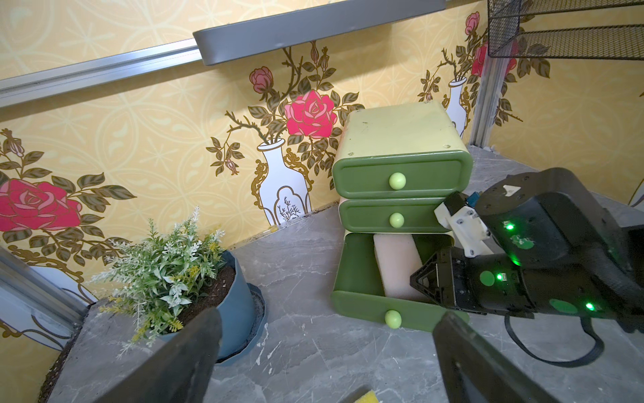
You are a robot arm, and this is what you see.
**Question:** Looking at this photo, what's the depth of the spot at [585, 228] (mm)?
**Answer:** 154 millimetres

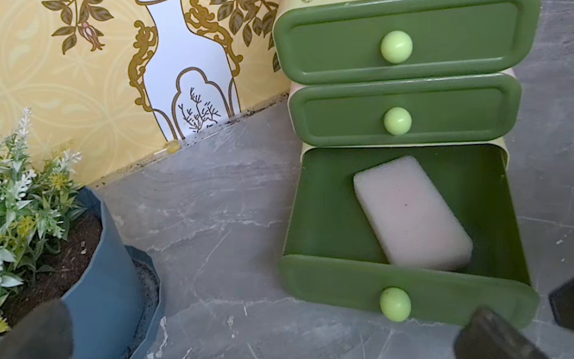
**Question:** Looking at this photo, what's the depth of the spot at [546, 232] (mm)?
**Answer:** 414 millimetres

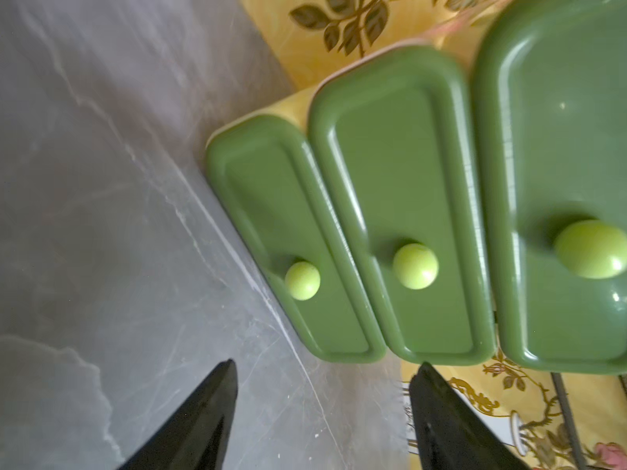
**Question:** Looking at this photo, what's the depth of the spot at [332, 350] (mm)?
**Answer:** 225 millimetres

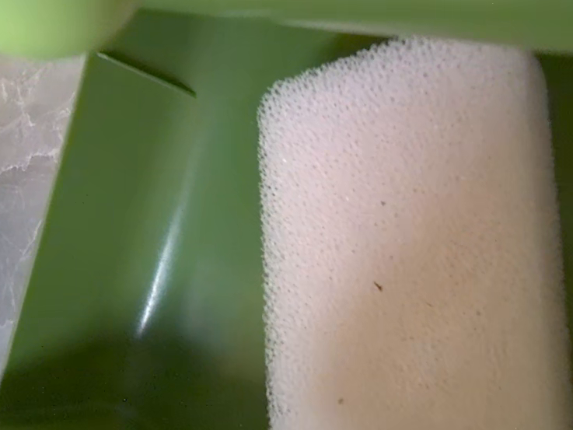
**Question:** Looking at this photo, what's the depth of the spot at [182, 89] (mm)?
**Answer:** 196 millimetres

